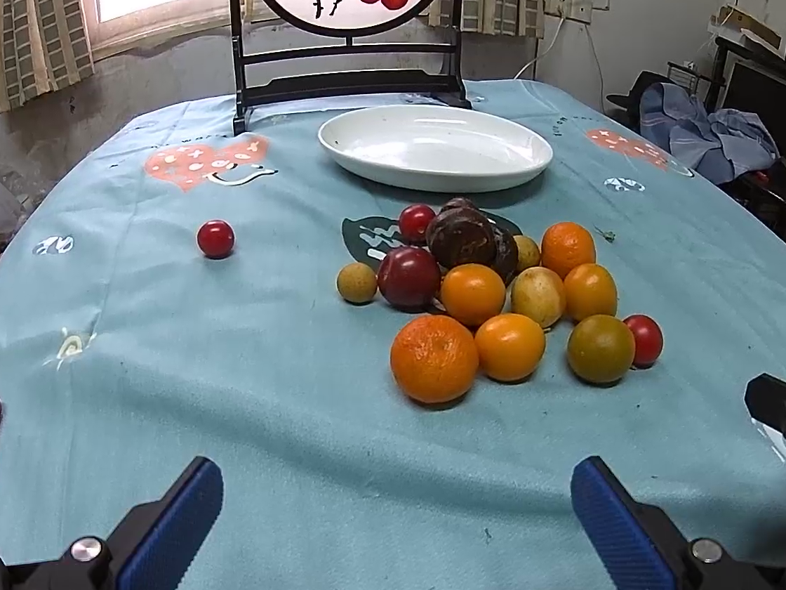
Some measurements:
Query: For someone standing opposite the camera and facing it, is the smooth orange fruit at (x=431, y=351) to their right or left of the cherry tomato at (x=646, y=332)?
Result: right
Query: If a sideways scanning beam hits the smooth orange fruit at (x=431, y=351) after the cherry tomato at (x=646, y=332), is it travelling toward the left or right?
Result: left
